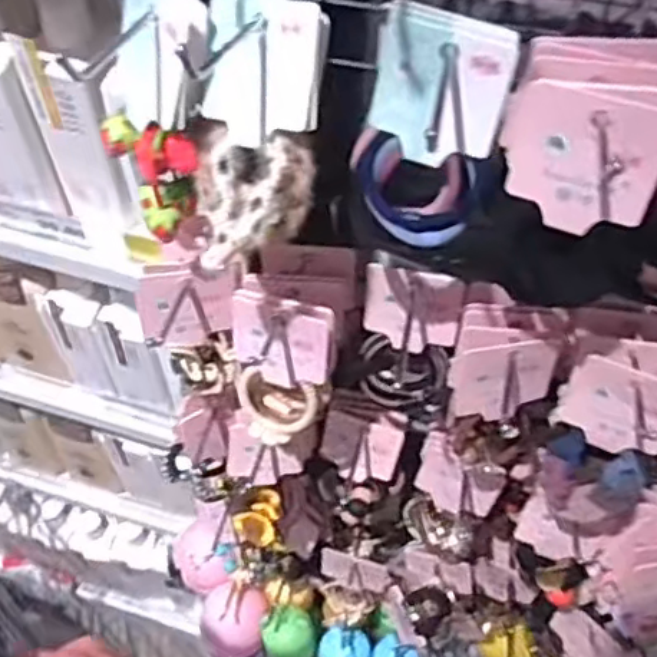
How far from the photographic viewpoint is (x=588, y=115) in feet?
0.992

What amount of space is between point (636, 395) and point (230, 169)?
0.230 meters

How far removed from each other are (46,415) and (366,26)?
2.712ft

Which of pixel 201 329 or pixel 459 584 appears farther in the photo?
pixel 459 584

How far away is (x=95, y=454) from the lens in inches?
43.34

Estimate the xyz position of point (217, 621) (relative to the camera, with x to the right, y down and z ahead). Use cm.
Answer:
(-10.8, 28.6, 78.7)

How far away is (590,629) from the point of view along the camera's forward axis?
0.622 m

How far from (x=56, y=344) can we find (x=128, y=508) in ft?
1.443

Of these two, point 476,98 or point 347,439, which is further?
point 347,439

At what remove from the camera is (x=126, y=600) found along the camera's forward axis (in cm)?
144.3

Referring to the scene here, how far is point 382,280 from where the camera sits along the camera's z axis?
1.490 feet

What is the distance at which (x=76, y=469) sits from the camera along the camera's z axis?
1.160 meters

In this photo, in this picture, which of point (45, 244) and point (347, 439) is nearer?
point (347, 439)

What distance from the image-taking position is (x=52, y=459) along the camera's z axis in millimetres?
1158

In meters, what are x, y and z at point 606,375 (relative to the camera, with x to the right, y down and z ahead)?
(0.143, 0.024, 0.413)

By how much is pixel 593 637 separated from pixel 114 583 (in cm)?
102.0

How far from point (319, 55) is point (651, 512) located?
0.370 metres

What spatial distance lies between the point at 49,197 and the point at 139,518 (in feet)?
2.263

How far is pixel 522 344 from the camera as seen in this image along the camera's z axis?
41.8 centimetres

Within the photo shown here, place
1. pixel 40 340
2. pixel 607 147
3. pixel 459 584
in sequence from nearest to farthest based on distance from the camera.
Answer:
pixel 607 147
pixel 459 584
pixel 40 340

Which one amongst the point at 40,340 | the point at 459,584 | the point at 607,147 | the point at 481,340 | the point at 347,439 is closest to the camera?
the point at 607,147

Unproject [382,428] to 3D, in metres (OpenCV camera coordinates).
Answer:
(0.038, 0.071, 0.569)

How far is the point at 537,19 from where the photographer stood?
13.83 inches
